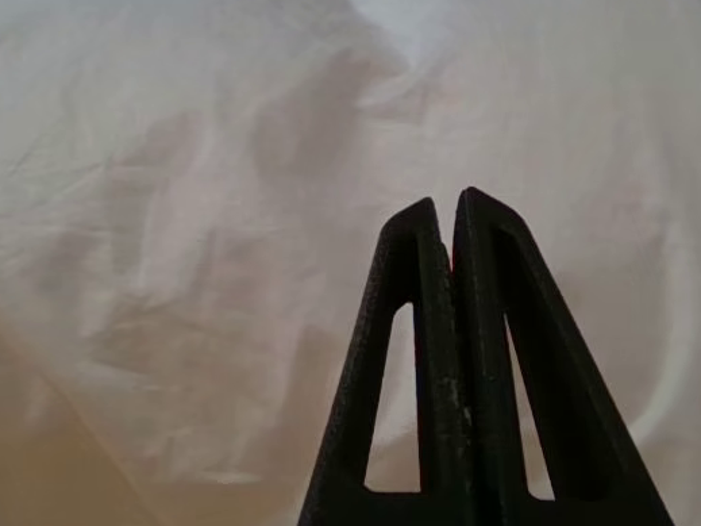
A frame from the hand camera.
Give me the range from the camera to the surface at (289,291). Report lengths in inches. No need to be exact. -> 14 in
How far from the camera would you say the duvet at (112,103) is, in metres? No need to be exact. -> 0.39 m
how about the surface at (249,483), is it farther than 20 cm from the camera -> Yes
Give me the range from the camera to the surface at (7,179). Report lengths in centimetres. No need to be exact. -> 37 cm
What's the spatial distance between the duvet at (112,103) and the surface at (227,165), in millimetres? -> 64 mm
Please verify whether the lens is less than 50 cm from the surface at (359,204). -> Yes
